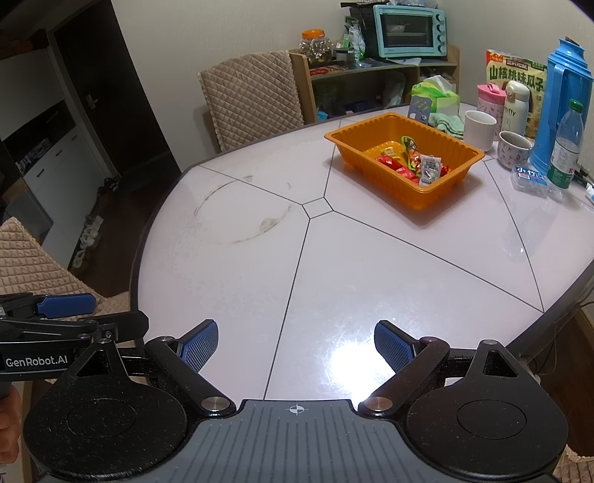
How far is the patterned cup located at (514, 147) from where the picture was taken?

42 cm.

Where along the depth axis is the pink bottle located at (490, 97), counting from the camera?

49 cm.

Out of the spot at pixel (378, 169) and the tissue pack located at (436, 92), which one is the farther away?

The tissue pack located at (436, 92).

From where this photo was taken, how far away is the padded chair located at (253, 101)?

115 cm.

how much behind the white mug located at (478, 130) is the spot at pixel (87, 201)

166 cm.

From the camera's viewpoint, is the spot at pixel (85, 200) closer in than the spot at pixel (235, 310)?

No.

